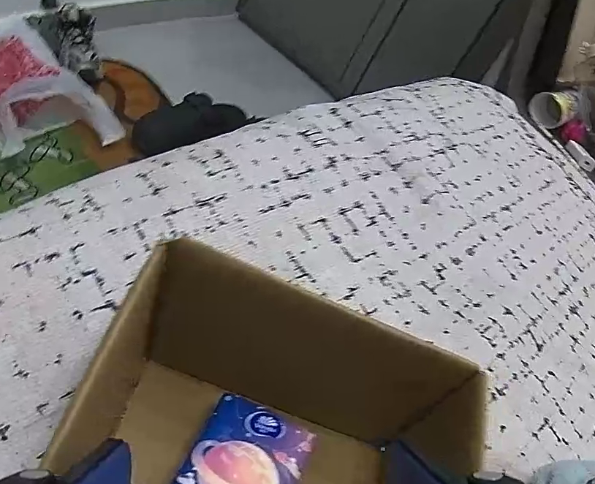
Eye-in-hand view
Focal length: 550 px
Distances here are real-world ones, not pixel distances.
How far apart, point to point, are the point at column 475, row 379 and the point at column 226, row 433? They're about 11.8 centimetres apart.
What's the depth to the point at column 364, row 45? Roughly 141.2 centimetres from the viewpoint.
Which is at less depth: the point at column 148, row 174 or the point at column 226, row 433? The point at column 226, row 433 sits closer.
what is distance of the point at column 123, row 325 to the camera Approximately 19.0 centimetres.
Need depth of the point at column 340, row 80 from the camera. Somewhere near 150.0 centimetres.
How far is the point at column 390, row 264 from me, looking through this camera? Its depth is about 40.8 centimetres.
